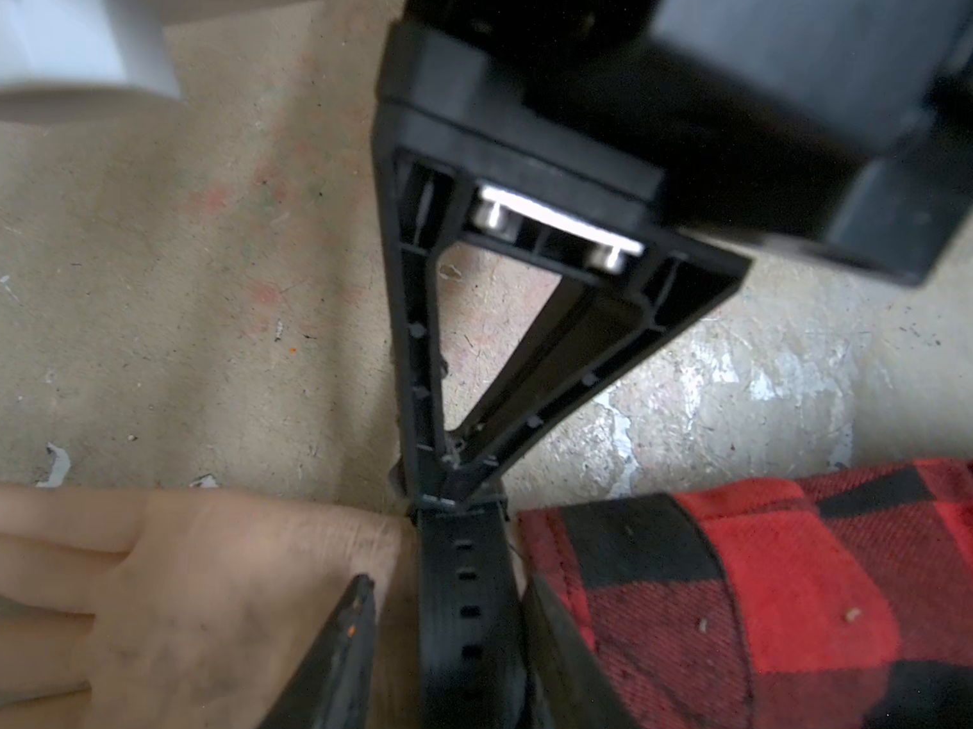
<question>how far to the sleeve seen at (850, 608) from the fingertips
Use m.</question>
<answer>0.083</answer>
